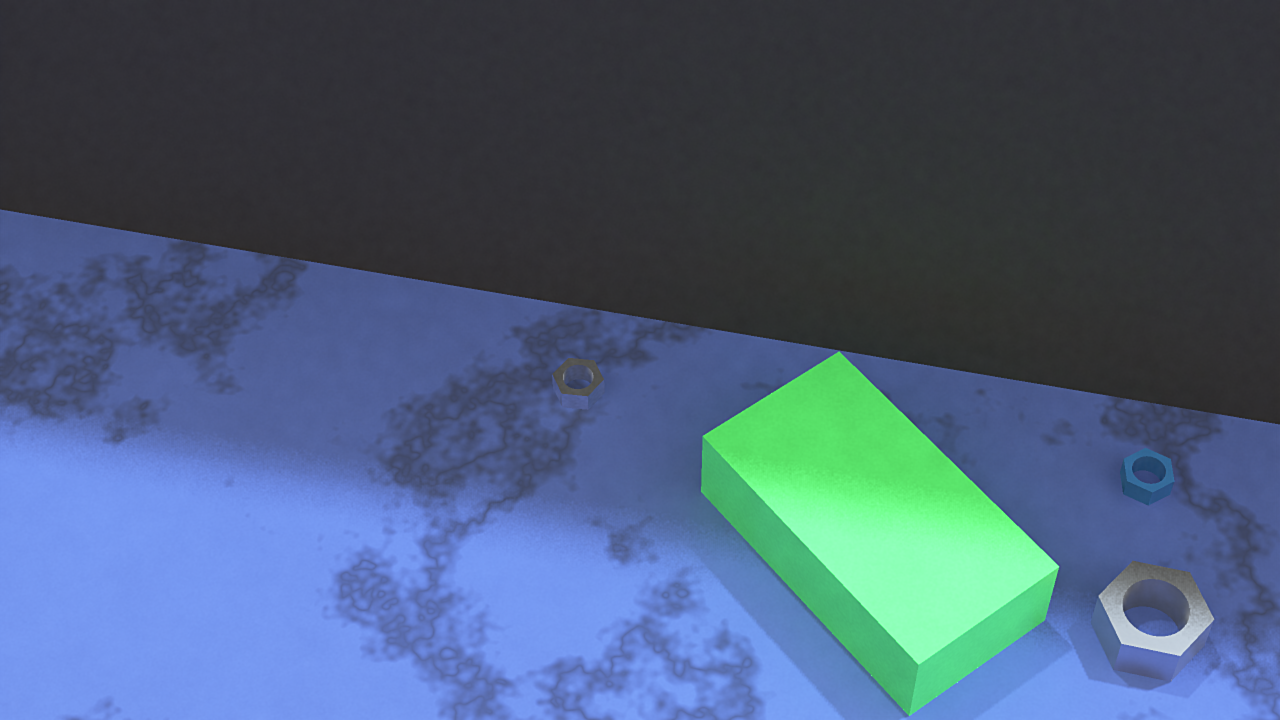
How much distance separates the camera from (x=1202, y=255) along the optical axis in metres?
0.433

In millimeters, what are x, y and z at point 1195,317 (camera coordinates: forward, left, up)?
(447, -112, 9)

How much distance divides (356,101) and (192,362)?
0.235 feet

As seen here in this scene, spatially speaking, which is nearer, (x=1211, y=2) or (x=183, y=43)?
(x=1211, y=2)

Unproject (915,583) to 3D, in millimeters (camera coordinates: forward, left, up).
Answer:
(421, -52, -42)

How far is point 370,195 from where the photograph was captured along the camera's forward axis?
47.4 centimetres

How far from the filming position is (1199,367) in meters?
0.459

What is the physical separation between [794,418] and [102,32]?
160 millimetres

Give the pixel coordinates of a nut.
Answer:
(1163,597)

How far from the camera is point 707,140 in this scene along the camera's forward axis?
438 mm

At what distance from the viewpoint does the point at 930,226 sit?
0.443 m

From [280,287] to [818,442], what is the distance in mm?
130

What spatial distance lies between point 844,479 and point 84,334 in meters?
0.170

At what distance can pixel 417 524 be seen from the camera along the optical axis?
0.454m

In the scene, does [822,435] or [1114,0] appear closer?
[1114,0]

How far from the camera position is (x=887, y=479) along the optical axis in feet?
1.430

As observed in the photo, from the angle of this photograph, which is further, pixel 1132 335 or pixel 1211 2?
pixel 1132 335

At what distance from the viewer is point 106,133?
1.564 feet
